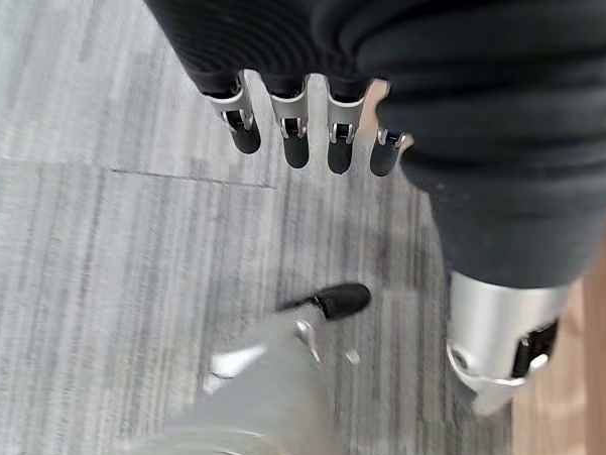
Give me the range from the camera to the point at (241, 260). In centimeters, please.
62.1 cm
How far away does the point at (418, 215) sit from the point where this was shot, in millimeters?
668 mm
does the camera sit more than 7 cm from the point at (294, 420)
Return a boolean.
True
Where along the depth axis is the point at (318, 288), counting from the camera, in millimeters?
622 mm
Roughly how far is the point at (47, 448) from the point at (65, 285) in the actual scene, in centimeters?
27.7 cm
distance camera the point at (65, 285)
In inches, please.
23.2 in
